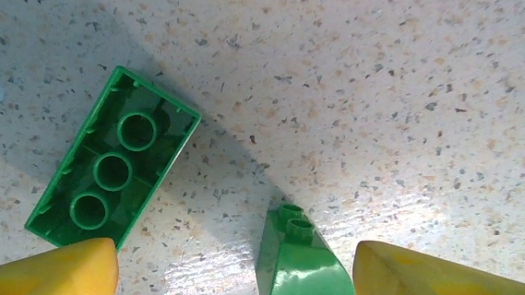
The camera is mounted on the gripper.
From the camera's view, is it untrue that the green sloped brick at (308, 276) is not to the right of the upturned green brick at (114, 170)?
yes
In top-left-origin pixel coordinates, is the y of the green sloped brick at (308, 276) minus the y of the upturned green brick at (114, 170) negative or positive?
positive
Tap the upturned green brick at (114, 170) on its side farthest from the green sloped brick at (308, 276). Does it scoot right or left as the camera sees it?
right
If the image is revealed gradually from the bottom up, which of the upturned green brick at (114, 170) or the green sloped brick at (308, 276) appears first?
the green sloped brick
